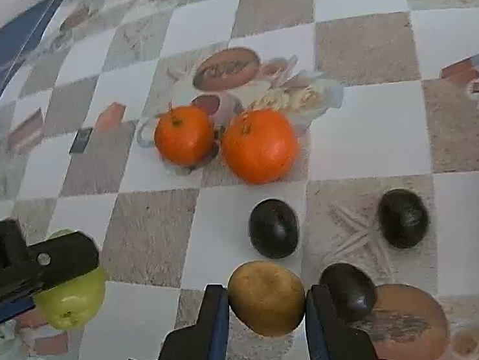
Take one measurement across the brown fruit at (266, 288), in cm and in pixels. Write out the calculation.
Physical size ≈ 2.4 cm
Edge pixels: (266, 261), (266, 336)
Apparent size = 336 - 261 = 75 px
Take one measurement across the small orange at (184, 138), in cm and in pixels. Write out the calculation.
Physical size ≈ 3.6 cm
Edge pixels: (184, 106), (184, 166)
Apparent size = 166 - 106 = 60 px
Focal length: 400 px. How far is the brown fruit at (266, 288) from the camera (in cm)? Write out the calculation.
Distance from the camera = focal length * physical size / apparent size = 400 * 2.4 / 75 = 12.8 cm
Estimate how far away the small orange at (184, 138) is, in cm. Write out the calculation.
Distance from the camera = focal length * physical size / apparent size = 400 * 3.6 / 60 = 24.0 cm
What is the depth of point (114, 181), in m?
0.271
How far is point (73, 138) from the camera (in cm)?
31.4
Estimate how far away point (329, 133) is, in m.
0.222
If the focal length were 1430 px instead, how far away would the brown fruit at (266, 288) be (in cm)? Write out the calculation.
Distance from the camera = focal length * physical size / apparent size = 1430 * 2.4 / 75 = 45.8 cm
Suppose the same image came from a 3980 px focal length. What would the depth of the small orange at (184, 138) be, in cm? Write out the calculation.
Distance from the camera = focal length * physical size / apparent size = 3980 * 3.6 / 60 = 238.8 cm
